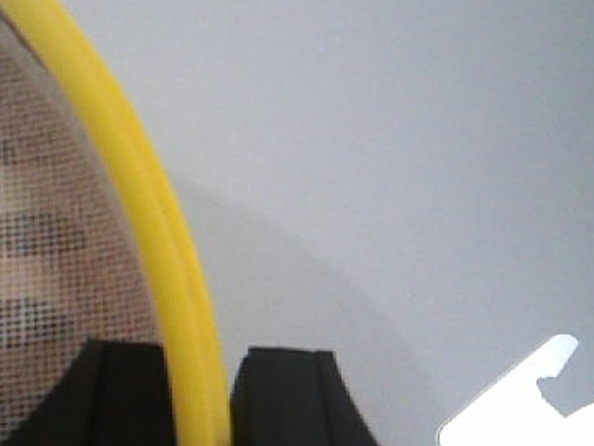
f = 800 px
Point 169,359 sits 96 millimetres from the camera.
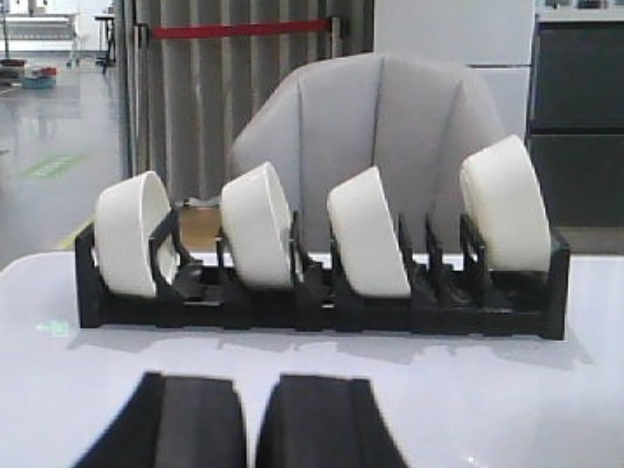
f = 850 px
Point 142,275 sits 708 millimetres from the camera.
